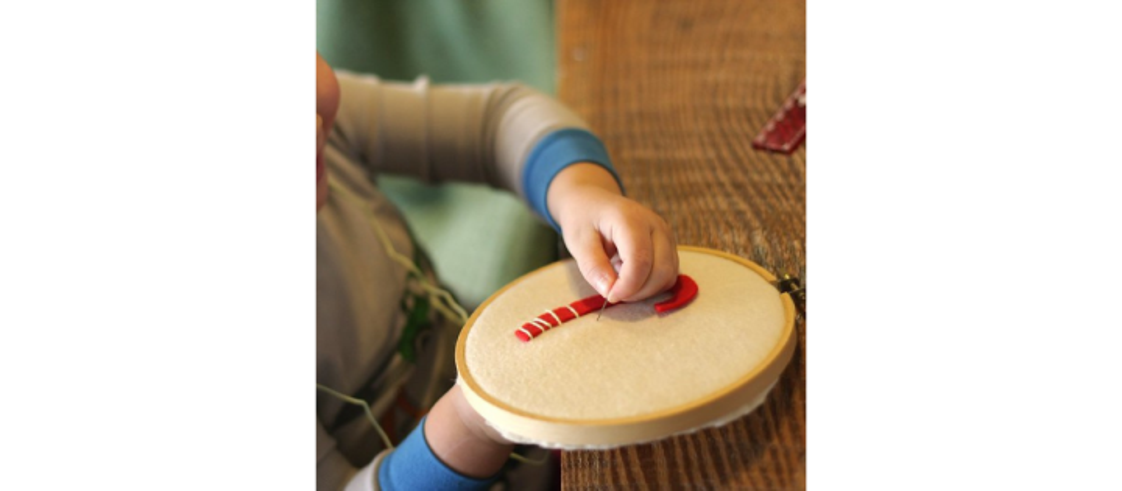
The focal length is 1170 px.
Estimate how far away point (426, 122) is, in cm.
87.1
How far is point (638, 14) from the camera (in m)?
1.02
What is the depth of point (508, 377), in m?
0.55
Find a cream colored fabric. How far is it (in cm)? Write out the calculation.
Pixel: (624, 345)
Edge pixels: (468, 367), (786, 323)
Apparent size = √((786 - 468)² + (367 - 323)²) = 321 px
Real size ≈ 15.3 cm
Depth = focal length × real size / apparent size = 1170 × 15.3 / 321 = 55.8 cm
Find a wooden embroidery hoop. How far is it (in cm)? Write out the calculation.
Pixel: (636, 424)
Edge pixels: (471, 402), (786, 365)
Apparent size = √((786 - 471)² + (402 - 365)²) = 317 px
Real size ≈ 14.1 cm
Depth = focal length × real size / apparent size = 1170 × 14.1 / 317 = 52.0 cm
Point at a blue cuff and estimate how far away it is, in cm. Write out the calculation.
Pixel: (557, 161)
Edge pixels: (525, 194), (594, 134)
Apparent size = √((594 - 525)² + (194 - 134)²) = 91 px
Real size ≈ 5.9 cm
Depth = focal length × real size / apparent size = 1170 × 5.9 / 91 = 75.9 cm
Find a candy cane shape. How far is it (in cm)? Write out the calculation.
Pixel: (597, 303)
Edge pixels: (515, 331), (697, 289)
Apparent size = √((697 - 515)² + (331 - 289)²) = 187 px
Real size ≈ 9.4 cm
Depth = focal length × real size / apparent size = 1170 × 9.4 / 187 = 58.8 cm
